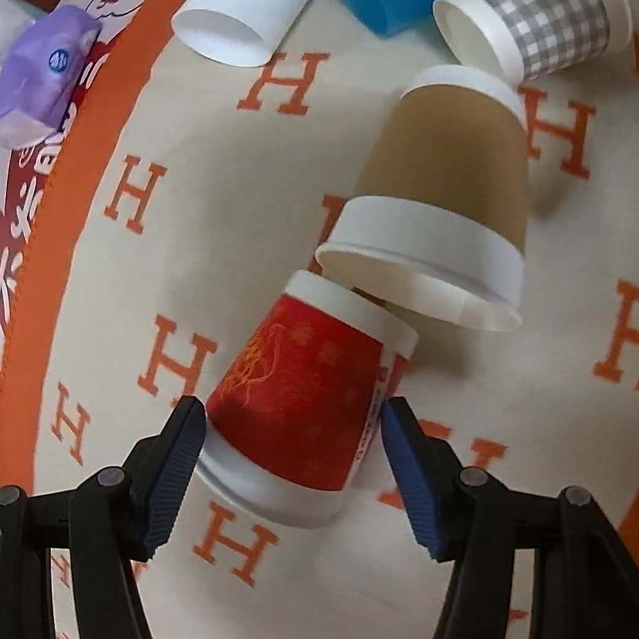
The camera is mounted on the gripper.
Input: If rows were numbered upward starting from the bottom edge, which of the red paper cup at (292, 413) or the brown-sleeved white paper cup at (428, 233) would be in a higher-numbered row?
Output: The brown-sleeved white paper cup
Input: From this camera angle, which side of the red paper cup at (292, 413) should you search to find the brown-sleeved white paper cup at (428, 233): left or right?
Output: Right
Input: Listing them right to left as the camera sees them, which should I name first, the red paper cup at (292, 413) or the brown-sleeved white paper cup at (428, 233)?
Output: The brown-sleeved white paper cup
